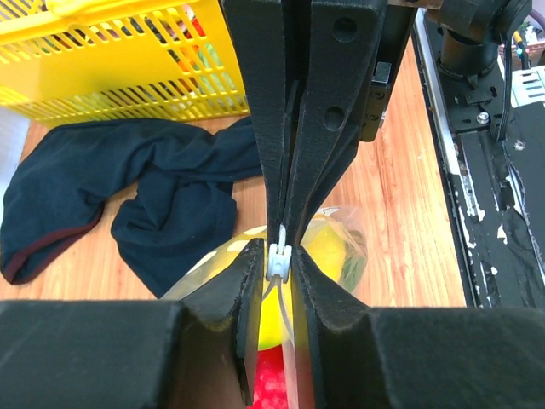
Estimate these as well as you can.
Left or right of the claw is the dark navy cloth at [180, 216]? Left, I think.
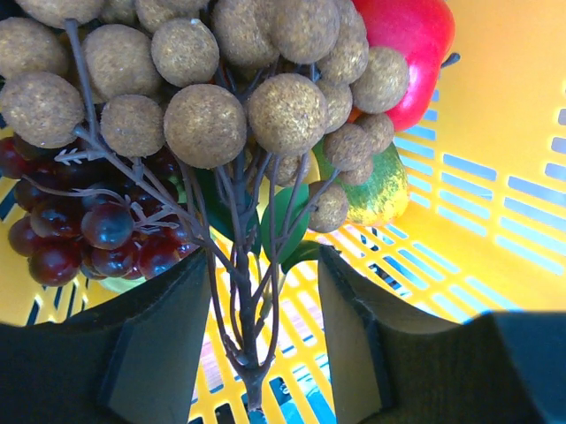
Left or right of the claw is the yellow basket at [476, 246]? Right, I think.
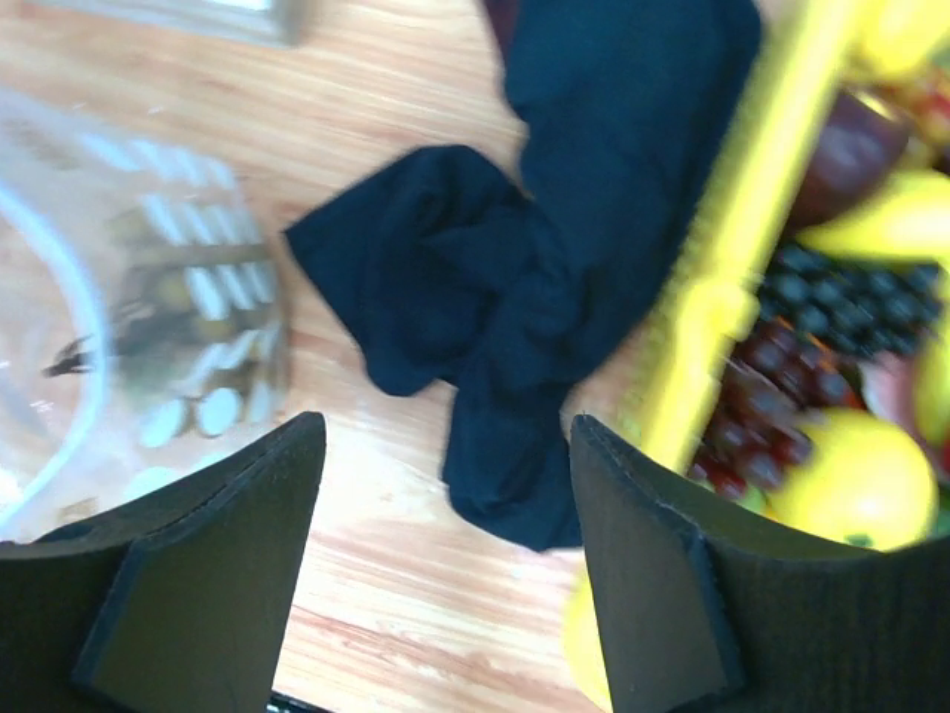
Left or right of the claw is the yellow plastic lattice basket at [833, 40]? Right, I think.
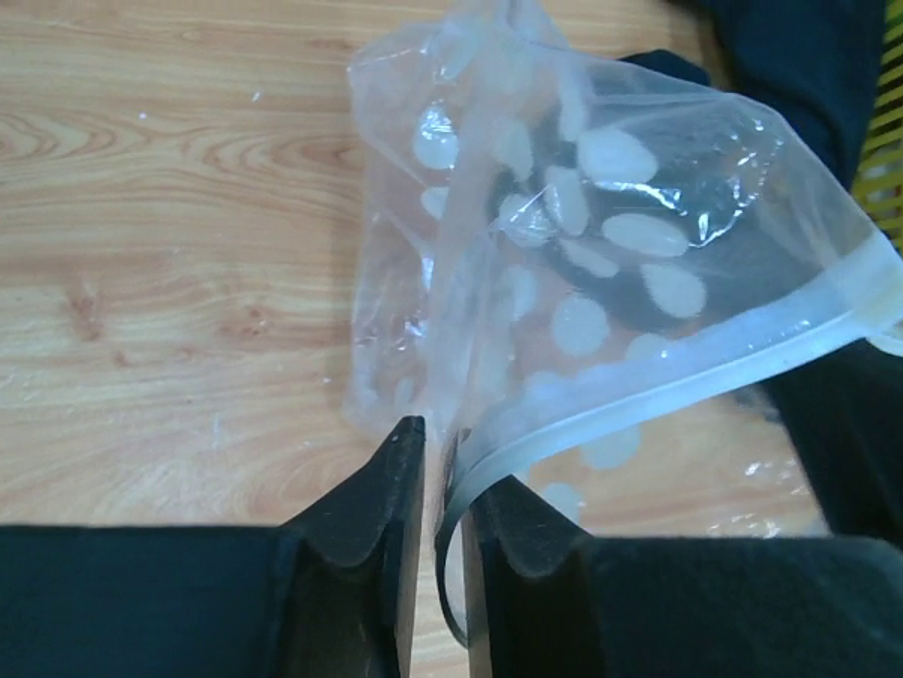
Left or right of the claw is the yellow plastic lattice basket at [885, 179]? Right, I think.
